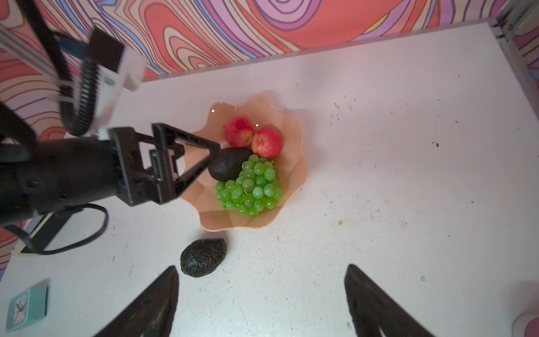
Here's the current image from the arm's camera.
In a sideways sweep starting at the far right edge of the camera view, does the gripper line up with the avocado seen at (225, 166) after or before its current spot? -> after
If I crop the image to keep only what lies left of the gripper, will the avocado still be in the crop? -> yes
